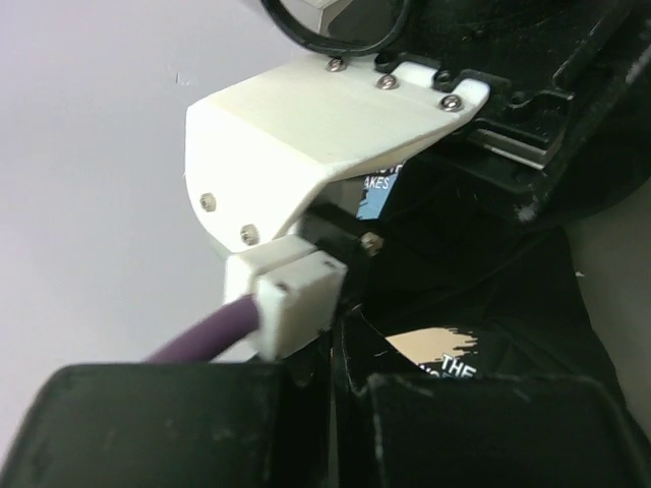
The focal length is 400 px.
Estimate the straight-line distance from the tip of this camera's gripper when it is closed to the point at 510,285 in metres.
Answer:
0.153

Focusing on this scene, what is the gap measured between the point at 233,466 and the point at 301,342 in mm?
60

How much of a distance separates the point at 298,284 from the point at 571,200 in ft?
0.702

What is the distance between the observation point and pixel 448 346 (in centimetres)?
31.5

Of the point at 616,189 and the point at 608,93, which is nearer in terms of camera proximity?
the point at 608,93

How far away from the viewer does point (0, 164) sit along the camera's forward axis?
0.399m

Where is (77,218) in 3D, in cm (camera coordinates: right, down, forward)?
(-28.4, -3.0, 44.2)

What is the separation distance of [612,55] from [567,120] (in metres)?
0.035

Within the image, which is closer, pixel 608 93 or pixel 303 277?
pixel 303 277

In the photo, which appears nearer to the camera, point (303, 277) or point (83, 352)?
point (303, 277)

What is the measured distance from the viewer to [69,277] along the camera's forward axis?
446 mm

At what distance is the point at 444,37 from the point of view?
10.8 centimetres

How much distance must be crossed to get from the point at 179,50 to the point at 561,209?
1.476 ft

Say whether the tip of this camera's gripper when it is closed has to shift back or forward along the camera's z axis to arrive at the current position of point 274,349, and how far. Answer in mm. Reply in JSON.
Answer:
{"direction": "back", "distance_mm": 65}

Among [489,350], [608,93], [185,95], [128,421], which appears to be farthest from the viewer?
[185,95]

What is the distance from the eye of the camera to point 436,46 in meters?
0.109

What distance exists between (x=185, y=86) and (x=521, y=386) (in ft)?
1.735

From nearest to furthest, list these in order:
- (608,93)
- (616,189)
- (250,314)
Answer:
(250,314) < (608,93) < (616,189)

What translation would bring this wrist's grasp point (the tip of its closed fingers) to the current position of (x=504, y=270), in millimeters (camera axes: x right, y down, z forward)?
(109, -3, 101)

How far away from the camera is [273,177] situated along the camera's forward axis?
0.091 metres

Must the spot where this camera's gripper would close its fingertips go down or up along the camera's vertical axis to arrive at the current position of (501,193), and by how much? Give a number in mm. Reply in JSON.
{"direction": "up", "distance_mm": 33}

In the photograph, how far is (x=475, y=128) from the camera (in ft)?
0.337

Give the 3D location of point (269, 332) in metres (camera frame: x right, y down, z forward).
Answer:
(-0.013, 0.018, 0.082)

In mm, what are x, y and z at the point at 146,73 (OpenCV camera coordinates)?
(-213, -198, 456)

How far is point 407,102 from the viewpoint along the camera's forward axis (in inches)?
4.14

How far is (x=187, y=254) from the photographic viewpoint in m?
0.514

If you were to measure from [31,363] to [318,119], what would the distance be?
502 mm
